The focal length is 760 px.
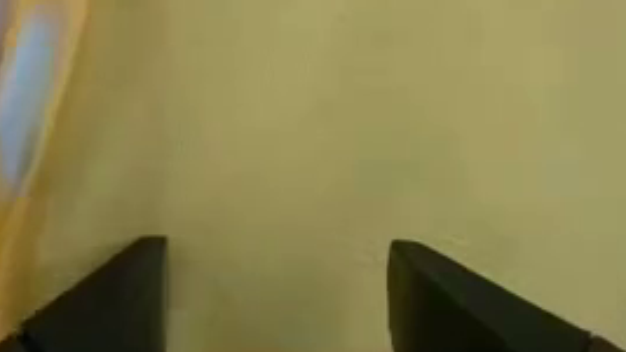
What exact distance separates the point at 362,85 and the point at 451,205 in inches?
1.16

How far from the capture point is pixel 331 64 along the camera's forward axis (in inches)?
4.87

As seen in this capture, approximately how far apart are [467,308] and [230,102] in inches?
1.94

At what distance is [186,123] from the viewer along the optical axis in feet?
0.367

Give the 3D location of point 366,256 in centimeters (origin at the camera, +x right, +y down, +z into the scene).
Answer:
(0.9, 1.4, 13.3)

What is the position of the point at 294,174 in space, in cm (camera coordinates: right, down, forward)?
(-0.3, 0.0, 12.3)

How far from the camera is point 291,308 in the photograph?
126mm

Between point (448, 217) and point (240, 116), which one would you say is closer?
point (240, 116)

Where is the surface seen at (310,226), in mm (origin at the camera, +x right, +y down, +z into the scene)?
(-1, 8, 126)

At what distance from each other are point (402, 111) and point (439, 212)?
0.067 ft

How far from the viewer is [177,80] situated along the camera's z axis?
0.361 ft

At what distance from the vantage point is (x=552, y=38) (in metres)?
0.149

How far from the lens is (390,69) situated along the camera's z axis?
0.426 ft

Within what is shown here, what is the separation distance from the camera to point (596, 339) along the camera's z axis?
0.079 m

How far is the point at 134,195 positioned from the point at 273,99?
0.087 feet

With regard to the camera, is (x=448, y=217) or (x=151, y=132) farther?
(x=448, y=217)

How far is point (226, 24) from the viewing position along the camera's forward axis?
0.113m

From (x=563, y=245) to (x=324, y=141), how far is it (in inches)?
2.39

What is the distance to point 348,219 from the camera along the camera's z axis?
13.0 cm

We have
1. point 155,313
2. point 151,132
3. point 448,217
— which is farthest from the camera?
point 448,217

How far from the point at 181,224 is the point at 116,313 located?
0.121ft

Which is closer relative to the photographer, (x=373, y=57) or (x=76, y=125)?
(x=76, y=125)

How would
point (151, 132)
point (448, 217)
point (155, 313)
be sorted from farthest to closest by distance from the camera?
point (448, 217) → point (151, 132) → point (155, 313)
